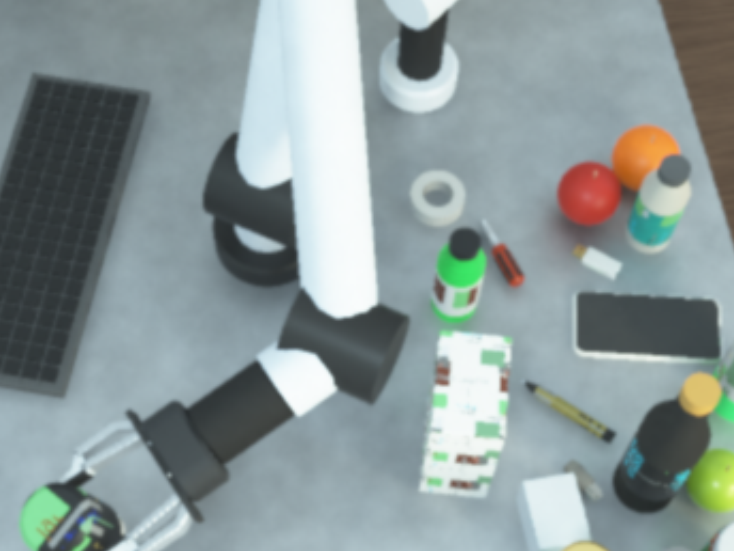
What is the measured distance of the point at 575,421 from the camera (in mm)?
1380

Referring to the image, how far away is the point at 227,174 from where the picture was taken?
52.93 inches

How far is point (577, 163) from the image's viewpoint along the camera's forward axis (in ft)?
4.997

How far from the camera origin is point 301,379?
1216mm

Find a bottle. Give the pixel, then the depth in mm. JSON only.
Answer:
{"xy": [666, 447], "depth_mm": 1214}

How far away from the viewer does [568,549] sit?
1.190 meters

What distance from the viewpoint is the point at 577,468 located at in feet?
4.433

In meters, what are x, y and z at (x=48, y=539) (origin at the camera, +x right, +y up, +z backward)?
(-0.267, -0.220, -1.178)

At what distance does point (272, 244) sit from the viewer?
1412 mm

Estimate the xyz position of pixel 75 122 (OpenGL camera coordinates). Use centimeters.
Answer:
(-30.8, 16.1, -151.1)

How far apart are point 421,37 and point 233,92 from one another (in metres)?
0.226

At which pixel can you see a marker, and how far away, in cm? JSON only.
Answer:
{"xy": [570, 411], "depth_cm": 137.9}

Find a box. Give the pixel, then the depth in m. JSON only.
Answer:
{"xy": [551, 515], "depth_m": 1.290}

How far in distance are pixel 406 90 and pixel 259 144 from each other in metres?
0.263

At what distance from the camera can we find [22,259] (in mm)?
1433
